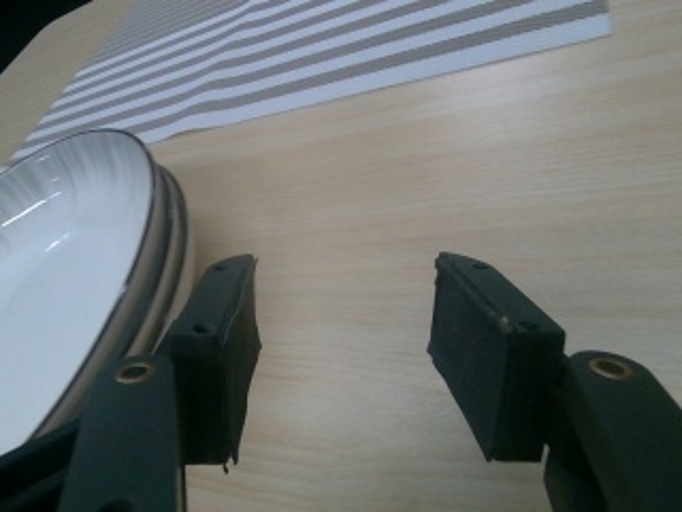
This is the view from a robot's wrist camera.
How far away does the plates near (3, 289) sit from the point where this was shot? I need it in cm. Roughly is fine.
approx. 23 cm
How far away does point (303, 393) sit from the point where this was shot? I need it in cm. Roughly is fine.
approx. 15 cm
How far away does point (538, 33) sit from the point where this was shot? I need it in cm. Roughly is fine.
approx. 20 cm
